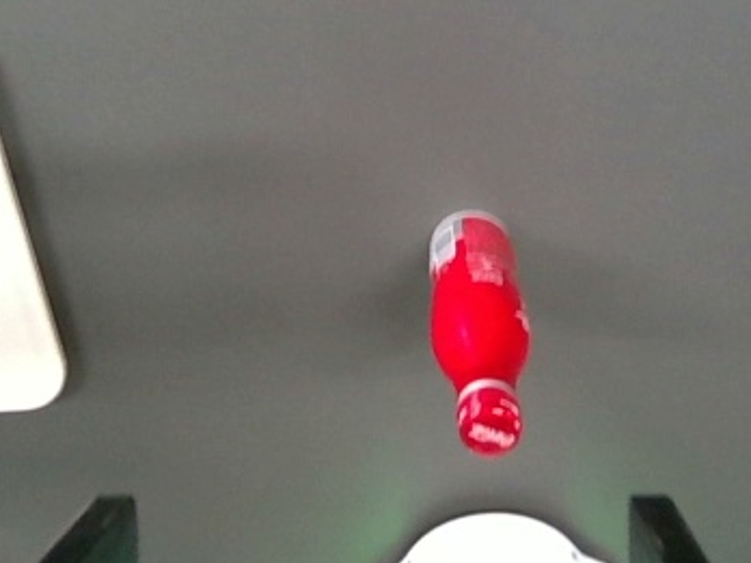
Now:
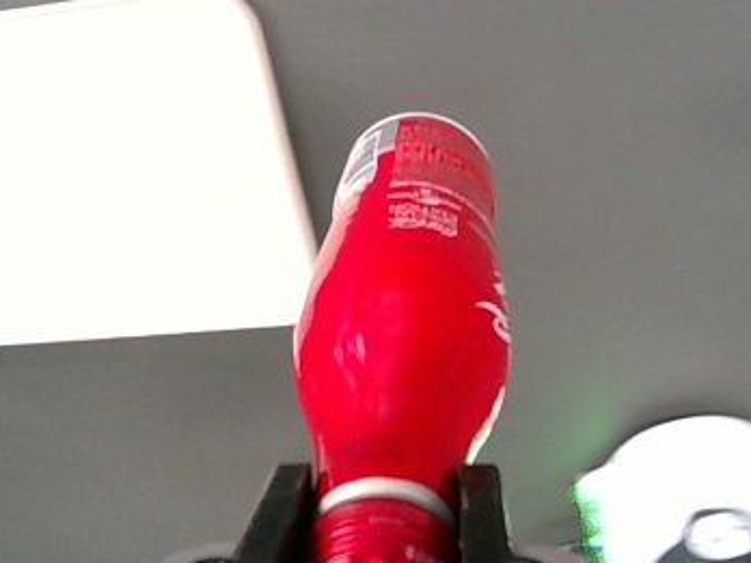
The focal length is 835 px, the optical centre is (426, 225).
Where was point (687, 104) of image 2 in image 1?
[469, 180]
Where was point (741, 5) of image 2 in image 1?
[519, 80]
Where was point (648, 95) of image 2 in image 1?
[429, 169]
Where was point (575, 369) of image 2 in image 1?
[365, 459]
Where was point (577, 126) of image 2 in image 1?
[356, 199]
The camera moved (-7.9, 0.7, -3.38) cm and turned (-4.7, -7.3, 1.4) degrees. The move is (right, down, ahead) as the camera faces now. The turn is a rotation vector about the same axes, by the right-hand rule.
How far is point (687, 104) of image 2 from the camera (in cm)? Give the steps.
In image 1: (469, 180)
Lens distortion: small
Without the rotation = (469, 180) rotated by (4.7, 7.3, -1.4) degrees = (576, 107)
Shift in x = 576 − 687 = -111 px
Pixels from centre = 576 − 426 = 150 px
Depth = (focal length × move right − pixels from centre × move ahead) ÷ shift = (835 × (-7.9) − 150 × (-3.38)) ÷ (-111) = (-6596.5 − (-507)) ÷ (-111) = -6089.5 ÷ (-111) = 54.9 cm
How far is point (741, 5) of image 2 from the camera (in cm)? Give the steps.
In image 1: (519, 80)
Lens distortion: small
Without the rotation = (519, 80) rotated by (4.7, 7.3, -1.4) degrees = (627, 0)
Shift in x = 627 − 741 = -114 px
Pixels from centre = 627 − 426 = 201 px
Depth = (focal length × move right − pixels from centre × move ahead) ÷ shift = (835 × (-7.9) − 201 × (-3.38)) ÷ (-114) = (-6596.5 − (-679.38)) ÷ (-114) = -5917.12 ÷ (-114) = 51.9 cm
